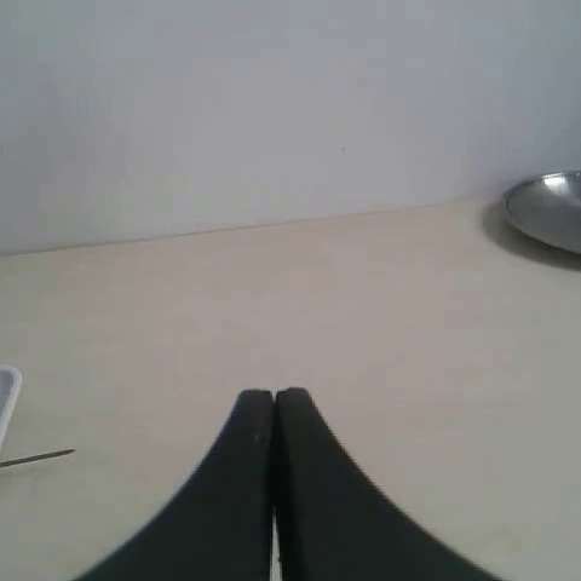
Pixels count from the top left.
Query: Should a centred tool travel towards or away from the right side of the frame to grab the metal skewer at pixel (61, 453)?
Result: away from
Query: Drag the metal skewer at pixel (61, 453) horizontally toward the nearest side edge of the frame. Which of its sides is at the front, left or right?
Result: left
